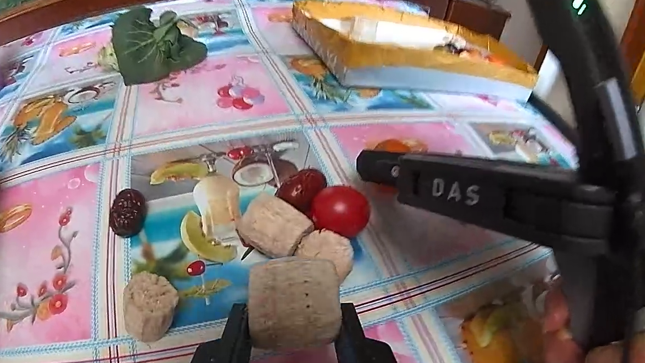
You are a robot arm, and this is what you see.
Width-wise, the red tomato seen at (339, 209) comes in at 3.0 cm.
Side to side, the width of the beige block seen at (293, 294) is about 3.2 cm.
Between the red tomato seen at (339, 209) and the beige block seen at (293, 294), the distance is 6.4 cm.
